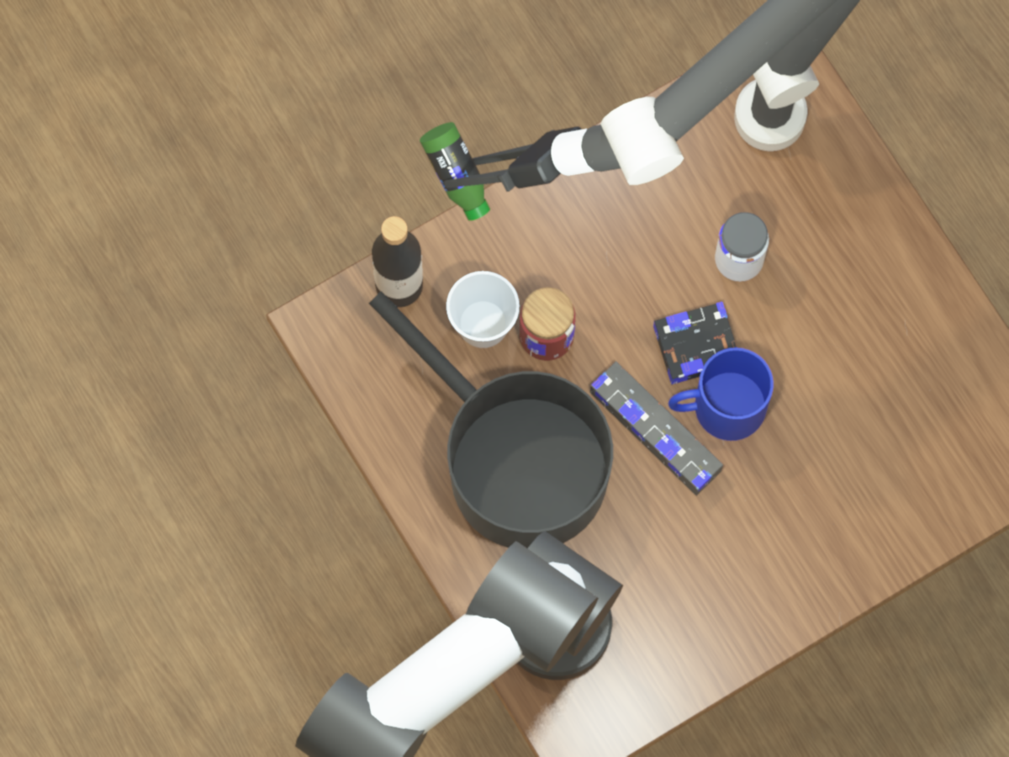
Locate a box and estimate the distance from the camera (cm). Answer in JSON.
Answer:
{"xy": [656, 428], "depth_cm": 439.9}

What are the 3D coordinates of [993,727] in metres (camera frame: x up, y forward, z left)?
(-0.500, 5.130, -0.699)

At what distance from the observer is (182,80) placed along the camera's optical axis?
538.2 cm

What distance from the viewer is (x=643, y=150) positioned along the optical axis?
3.97 m

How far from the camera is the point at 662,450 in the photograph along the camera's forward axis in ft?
14.41

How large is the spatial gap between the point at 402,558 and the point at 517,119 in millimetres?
692

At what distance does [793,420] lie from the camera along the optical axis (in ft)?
14.57

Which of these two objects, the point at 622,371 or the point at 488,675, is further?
the point at 622,371

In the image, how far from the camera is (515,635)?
3980 mm

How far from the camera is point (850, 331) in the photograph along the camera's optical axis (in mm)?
4470

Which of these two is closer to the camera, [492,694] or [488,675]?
[488,675]

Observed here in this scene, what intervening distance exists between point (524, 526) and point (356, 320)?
1.105ft

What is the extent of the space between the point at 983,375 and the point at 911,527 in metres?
0.22

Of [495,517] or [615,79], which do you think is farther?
[615,79]

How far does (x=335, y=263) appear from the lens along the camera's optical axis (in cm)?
530.8

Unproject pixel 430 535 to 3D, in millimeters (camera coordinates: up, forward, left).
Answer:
(-192, 4401, 91)

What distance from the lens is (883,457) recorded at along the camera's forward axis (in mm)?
4428

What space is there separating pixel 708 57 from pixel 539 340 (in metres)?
0.52
